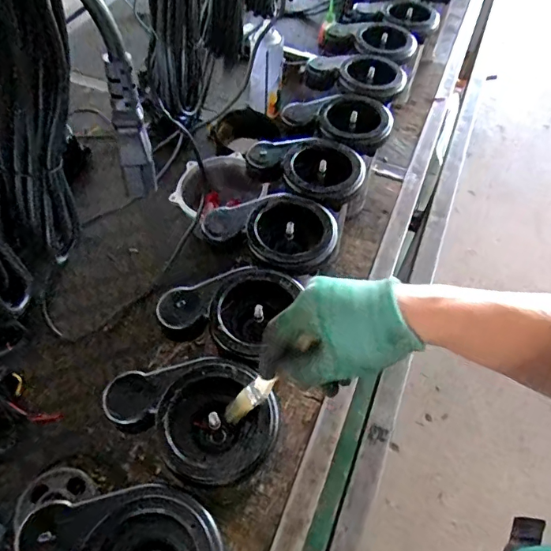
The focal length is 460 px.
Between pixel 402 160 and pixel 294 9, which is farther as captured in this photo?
pixel 294 9

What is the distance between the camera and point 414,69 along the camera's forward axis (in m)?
1.031

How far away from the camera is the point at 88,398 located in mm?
638

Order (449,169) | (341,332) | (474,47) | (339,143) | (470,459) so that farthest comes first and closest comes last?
(474,47) > (470,459) > (449,169) > (339,143) > (341,332)

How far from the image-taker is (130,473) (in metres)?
0.579

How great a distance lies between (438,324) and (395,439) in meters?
1.151

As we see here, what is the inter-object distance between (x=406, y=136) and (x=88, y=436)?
2.686 feet

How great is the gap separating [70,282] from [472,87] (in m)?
1.030

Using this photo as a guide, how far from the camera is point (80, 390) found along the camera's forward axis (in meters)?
0.643

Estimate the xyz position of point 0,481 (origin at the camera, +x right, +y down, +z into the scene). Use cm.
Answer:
(-33.6, 25.1, 56.3)

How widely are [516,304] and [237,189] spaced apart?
1.788ft

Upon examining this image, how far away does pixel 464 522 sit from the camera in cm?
126.7

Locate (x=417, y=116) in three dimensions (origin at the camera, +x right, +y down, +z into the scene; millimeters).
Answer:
(308, -346, 1004)

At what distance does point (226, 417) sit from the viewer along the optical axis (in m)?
0.463

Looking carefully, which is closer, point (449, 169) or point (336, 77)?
point (336, 77)

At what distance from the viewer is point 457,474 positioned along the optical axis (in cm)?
136.4

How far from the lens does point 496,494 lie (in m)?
1.349

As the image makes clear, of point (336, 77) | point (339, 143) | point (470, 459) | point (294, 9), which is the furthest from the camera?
point (470, 459)

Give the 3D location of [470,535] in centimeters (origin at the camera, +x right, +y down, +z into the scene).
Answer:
(53.0, 70.6, 125.2)

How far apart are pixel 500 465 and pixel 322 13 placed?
1.348 metres

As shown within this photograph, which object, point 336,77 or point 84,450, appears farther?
point 336,77

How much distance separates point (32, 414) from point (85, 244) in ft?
0.914

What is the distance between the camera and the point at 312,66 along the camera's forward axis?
78.7 cm
